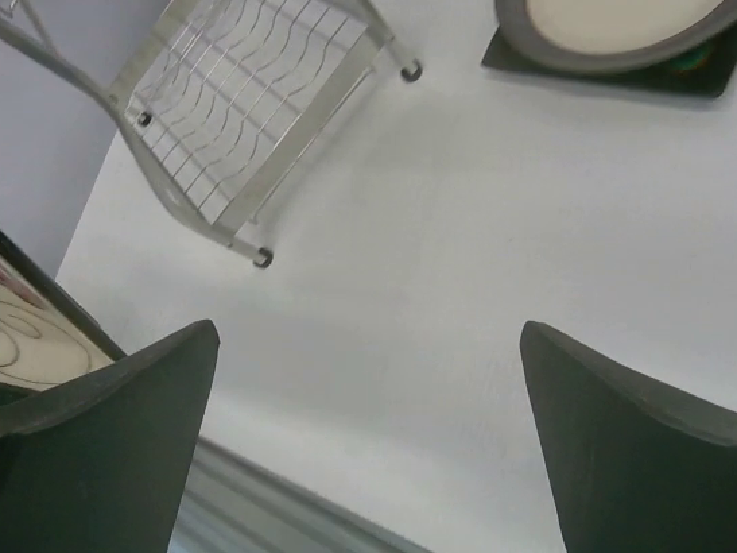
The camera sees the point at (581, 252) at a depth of 41.6 cm.
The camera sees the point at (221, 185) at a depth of 60.5 cm.
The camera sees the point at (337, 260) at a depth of 53.7 cm.
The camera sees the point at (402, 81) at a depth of 56.3 cm.
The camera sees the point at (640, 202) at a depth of 40.4 cm.
